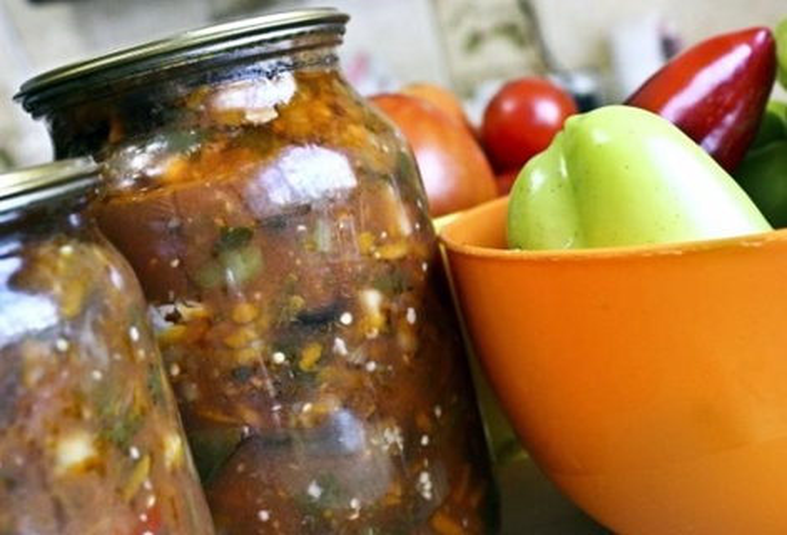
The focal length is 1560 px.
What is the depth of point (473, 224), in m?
0.54
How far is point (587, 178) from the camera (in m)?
0.48
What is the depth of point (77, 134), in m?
0.48
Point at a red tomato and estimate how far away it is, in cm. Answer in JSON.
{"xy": [441, 154], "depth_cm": 62.9}
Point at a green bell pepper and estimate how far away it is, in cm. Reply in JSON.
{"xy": [624, 186], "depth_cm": 47.5}
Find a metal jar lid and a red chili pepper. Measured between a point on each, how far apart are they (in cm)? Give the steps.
Metal jar lid: pixel (177, 52), depth ≈ 45.6 cm
Red chili pepper: pixel (715, 91), depth ≈ 54.9 cm
Offset across the image ≈ 17.7 cm
Depth offset = 54.9 − 45.6 = 9.3 cm
Distance = √(offset across the image² + depth offset²) = √(17.7² + 9.3²) = 20.0 cm
